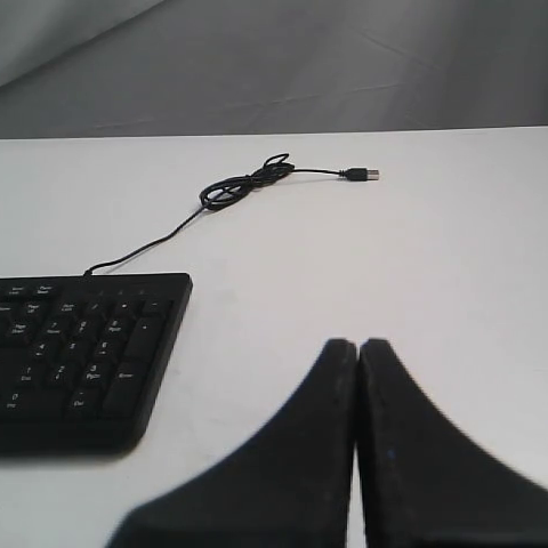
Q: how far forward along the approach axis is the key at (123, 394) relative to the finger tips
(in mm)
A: 165 mm
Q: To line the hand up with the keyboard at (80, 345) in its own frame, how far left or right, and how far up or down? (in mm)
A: 161 mm to the left / 98 mm down
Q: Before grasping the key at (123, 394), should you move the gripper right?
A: no
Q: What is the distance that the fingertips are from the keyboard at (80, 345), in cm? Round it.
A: 27 cm
